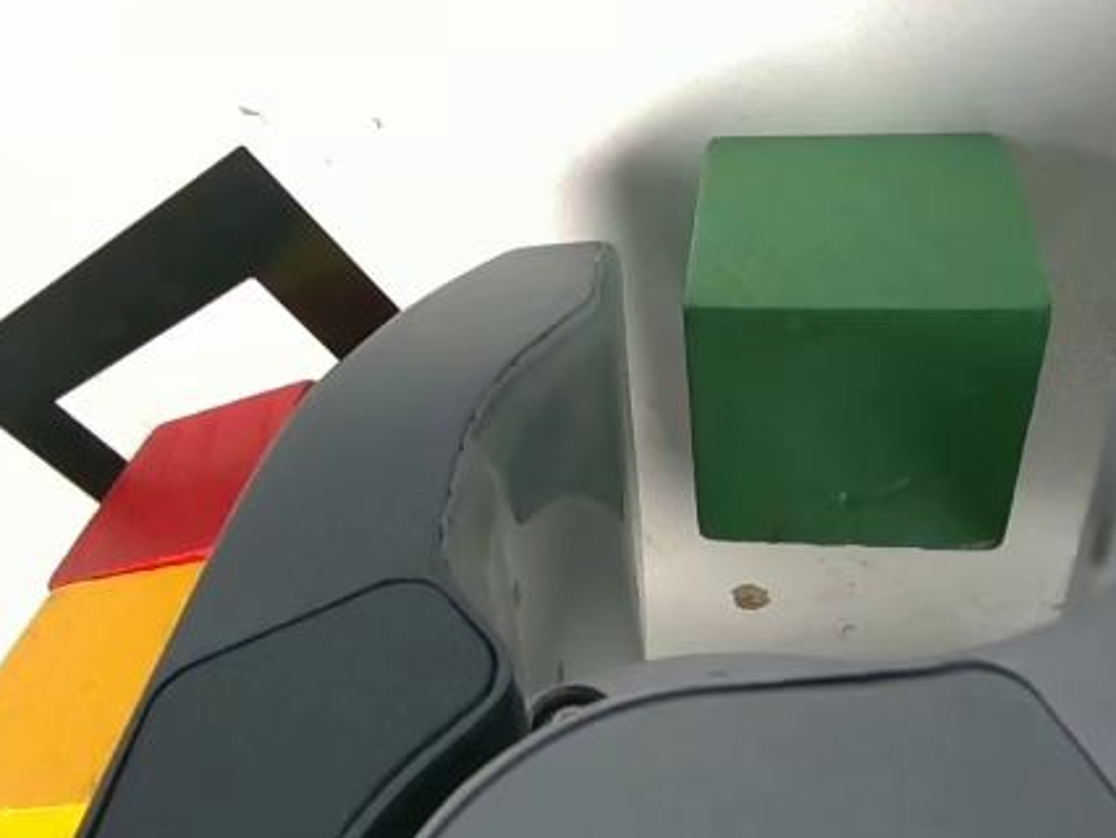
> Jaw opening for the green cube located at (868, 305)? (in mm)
~39 millimeters.
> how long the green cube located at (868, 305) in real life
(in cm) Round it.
~5 centimeters.
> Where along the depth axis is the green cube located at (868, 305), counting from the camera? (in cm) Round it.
~11 centimeters.
